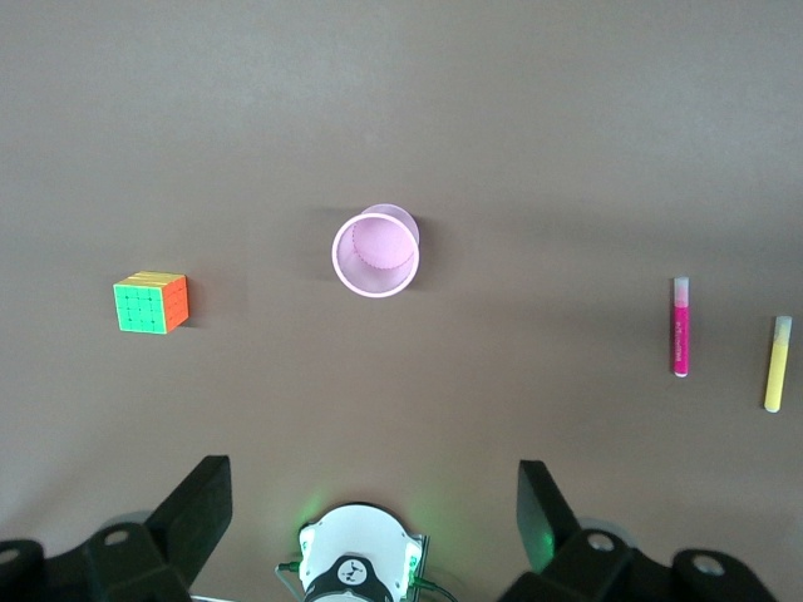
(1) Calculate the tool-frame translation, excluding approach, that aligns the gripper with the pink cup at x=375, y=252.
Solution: 2.6 centimeters left, 8.9 centimeters up.
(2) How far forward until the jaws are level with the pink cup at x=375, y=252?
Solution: Approximately 43.9 centimeters.
